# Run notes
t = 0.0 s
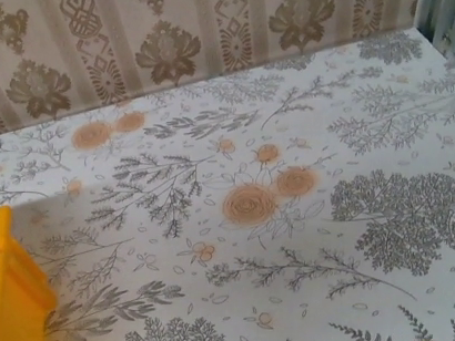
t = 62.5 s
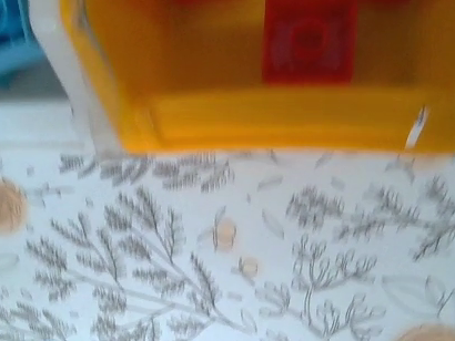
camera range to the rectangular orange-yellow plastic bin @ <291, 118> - 6.0 in.
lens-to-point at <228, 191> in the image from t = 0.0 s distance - 13.8 in.
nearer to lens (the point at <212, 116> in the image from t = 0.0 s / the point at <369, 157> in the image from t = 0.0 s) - The point at <369, 157> in the image from t = 0.0 s.
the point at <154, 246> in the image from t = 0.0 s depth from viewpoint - 12.7 in.
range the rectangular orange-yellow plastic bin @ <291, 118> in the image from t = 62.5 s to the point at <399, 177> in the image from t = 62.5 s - 2.5 in.
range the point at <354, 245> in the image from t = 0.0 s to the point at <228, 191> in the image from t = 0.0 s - 4.1 in.
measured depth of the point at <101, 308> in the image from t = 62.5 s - 8.3 in.
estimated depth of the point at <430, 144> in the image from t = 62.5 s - 6.0 in.
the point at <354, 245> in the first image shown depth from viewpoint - 11.9 in.
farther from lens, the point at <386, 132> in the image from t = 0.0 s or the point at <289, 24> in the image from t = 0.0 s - The point at <289, 24> in the image from t = 0.0 s.
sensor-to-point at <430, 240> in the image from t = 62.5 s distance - 7.3 in.
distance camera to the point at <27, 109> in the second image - 6.3 in.
